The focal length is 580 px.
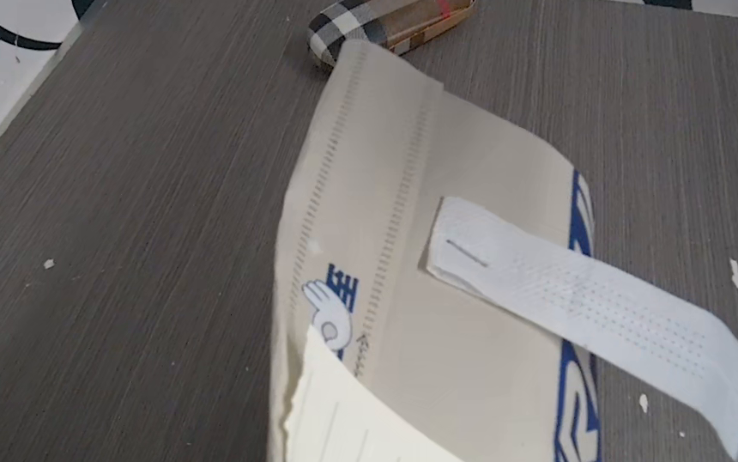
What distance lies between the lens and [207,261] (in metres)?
0.388

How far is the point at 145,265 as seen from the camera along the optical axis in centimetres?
38.3

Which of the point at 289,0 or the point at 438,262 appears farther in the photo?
the point at 289,0

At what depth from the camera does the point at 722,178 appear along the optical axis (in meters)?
0.465

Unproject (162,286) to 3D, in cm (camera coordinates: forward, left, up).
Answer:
(37.4, 14.1, -3.5)

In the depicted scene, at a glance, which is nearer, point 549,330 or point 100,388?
point 549,330

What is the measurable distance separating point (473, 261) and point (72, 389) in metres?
0.268

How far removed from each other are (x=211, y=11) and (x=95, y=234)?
0.271 metres

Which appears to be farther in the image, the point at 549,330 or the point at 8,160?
the point at 8,160

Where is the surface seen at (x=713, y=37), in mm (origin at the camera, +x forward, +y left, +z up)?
(569, -292, 154)

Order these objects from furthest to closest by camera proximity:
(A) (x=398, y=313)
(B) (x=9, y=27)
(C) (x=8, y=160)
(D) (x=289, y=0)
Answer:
(D) (x=289, y=0)
(B) (x=9, y=27)
(C) (x=8, y=160)
(A) (x=398, y=313)

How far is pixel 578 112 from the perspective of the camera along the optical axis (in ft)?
1.643

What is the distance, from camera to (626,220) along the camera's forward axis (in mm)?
435

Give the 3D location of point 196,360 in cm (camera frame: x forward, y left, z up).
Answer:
(34.2, 10.8, -7.5)

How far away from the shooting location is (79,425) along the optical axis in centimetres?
31.0

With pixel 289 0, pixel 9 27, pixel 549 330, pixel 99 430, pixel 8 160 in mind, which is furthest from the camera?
pixel 289 0

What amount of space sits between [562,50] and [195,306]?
15.15 inches

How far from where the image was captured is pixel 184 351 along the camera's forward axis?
0.345 metres

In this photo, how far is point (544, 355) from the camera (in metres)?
0.212

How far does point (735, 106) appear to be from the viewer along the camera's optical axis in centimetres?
51.3

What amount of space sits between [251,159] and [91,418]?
0.717 ft

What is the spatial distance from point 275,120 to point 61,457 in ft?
0.950

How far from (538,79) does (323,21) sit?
0.186 meters
